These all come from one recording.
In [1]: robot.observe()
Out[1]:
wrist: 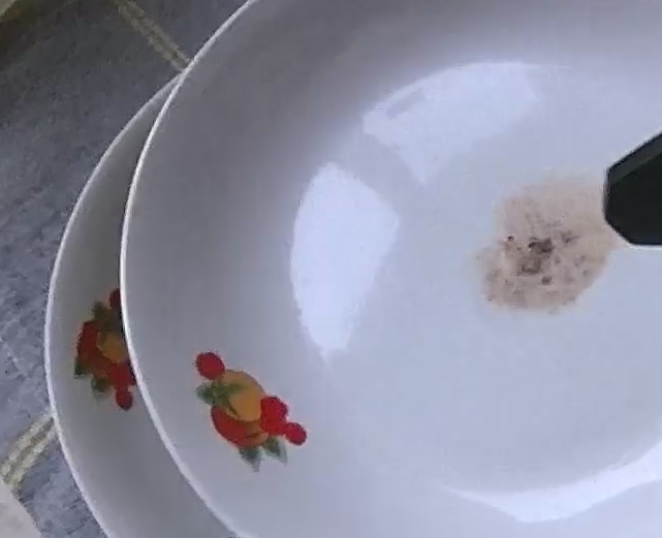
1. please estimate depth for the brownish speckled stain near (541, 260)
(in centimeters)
About 17.0 cm.
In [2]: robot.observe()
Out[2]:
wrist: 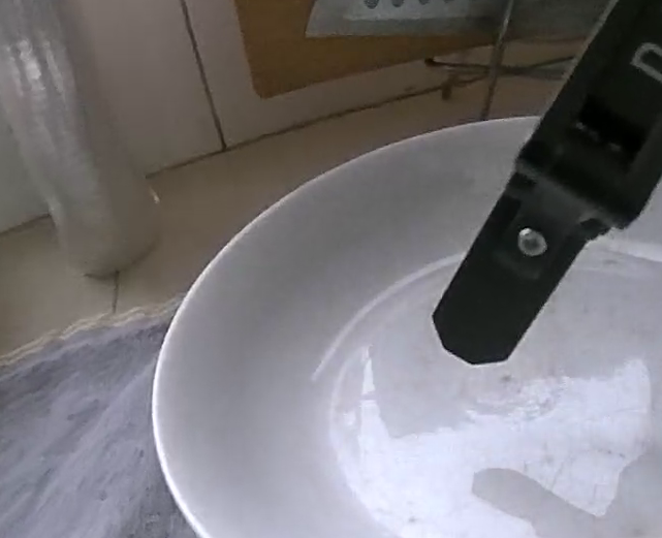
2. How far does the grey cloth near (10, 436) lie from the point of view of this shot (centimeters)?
I'd estimate 25.3 cm.
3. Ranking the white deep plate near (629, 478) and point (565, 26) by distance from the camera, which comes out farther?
It would be point (565, 26).
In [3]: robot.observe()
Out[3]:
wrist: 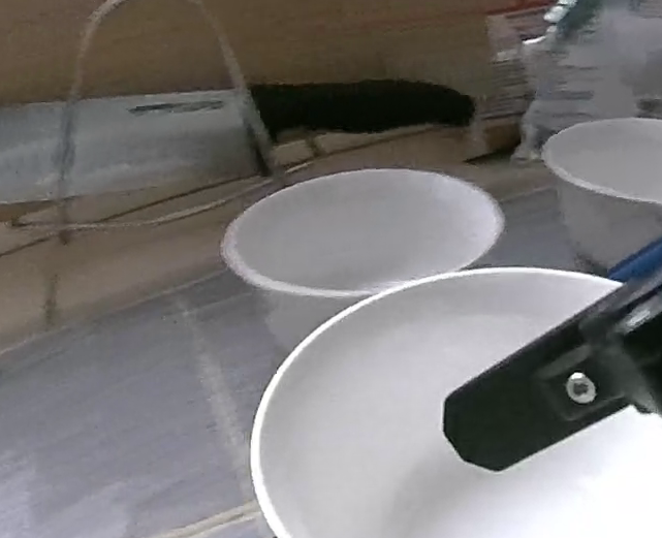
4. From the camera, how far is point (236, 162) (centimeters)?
It's 39.7 cm away.
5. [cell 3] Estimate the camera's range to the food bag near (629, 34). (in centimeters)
Maybe 44.6 cm.
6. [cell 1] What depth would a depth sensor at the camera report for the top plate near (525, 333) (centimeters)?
Maybe 16.5 cm.
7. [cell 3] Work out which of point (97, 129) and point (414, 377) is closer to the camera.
Point (414, 377), I think.
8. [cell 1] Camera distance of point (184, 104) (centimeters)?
Around 17.4 cm.
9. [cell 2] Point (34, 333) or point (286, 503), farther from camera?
Point (34, 333) is farther.
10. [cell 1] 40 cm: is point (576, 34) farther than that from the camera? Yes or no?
No.
